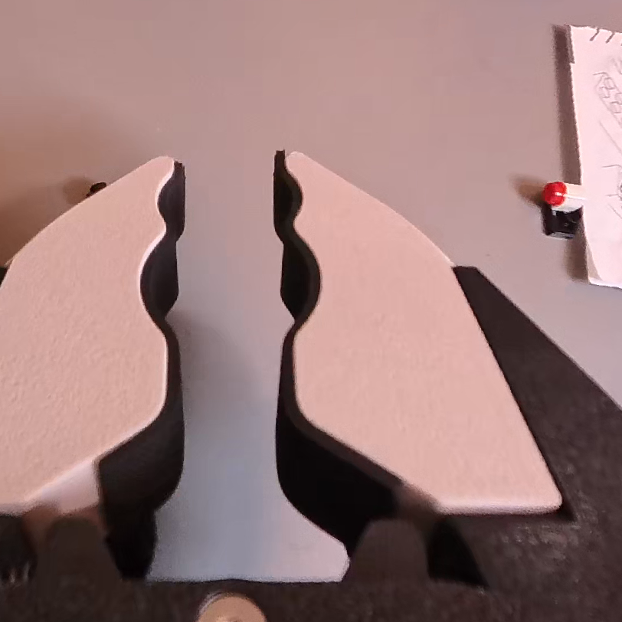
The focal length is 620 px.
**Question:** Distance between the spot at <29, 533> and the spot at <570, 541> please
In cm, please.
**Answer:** approx 5.3 centimetres

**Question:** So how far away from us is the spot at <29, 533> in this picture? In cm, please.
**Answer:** Roughly 6.5 centimetres.

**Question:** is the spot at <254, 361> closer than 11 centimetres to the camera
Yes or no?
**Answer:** No.

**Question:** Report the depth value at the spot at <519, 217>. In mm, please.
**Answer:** Roughly 208 millimetres from the viewpoint.

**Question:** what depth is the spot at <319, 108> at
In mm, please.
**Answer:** It's about 192 millimetres away.

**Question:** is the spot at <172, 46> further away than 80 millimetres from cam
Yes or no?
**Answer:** Yes.

